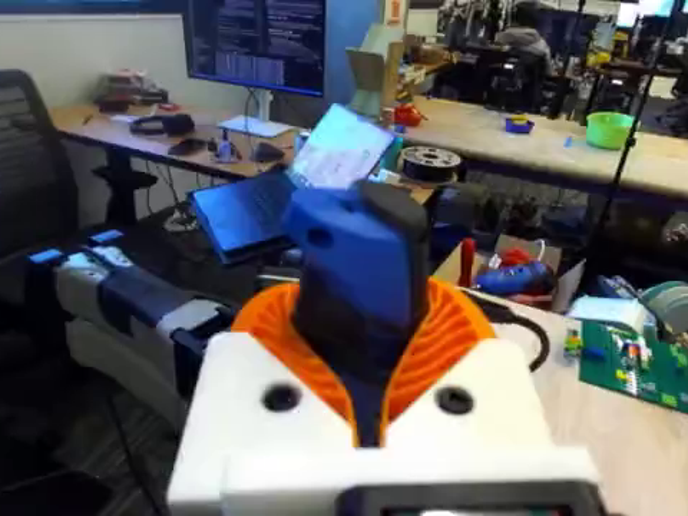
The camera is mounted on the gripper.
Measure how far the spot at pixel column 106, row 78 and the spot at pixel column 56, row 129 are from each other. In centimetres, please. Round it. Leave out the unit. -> 54
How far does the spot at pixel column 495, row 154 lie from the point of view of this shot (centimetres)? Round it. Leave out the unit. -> 202
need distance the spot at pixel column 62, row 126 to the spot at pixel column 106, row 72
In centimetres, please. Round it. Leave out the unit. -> 56
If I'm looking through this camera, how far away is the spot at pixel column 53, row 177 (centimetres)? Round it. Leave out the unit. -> 185
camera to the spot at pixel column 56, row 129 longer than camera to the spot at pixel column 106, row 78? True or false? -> False
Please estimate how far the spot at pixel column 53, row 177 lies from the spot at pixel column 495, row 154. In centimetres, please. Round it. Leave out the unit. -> 162
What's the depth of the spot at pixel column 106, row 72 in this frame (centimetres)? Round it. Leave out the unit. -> 233
